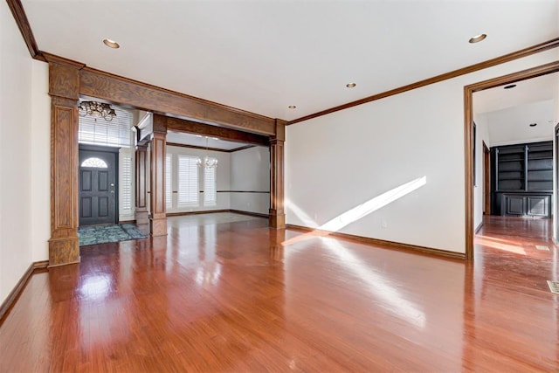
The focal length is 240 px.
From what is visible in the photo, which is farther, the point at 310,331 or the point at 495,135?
the point at 495,135

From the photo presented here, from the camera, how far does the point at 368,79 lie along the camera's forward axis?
149 inches

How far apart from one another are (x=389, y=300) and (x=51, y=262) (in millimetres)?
4079

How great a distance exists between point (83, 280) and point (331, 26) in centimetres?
390

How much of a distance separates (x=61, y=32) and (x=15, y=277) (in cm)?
260

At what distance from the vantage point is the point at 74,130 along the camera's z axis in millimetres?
3289

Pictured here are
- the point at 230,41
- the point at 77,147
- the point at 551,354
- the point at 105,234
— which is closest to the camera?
the point at 551,354

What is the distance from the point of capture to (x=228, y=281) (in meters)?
2.67

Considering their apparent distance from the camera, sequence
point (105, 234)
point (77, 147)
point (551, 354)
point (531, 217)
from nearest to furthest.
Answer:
1. point (551, 354)
2. point (77, 147)
3. point (105, 234)
4. point (531, 217)

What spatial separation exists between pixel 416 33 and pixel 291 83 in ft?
6.02

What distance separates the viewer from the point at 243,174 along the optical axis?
962cm

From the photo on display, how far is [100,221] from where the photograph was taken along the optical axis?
6746mm

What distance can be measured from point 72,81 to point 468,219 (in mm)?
5789

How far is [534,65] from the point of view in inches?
116

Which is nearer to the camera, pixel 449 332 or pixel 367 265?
pixel 449 332

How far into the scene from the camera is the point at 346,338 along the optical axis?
1.65 m

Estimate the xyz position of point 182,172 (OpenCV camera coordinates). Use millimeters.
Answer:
(-3715, -533, 9117)

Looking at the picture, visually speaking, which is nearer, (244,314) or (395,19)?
(244,314)

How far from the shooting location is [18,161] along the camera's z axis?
251cm

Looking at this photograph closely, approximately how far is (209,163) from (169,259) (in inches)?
204

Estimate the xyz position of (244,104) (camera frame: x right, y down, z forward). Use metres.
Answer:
(-0.72, -1.68, 4.89)

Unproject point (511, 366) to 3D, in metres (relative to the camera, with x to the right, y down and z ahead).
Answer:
(1.34, 1.04, 1.38)

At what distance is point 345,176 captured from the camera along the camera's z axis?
4.95 m
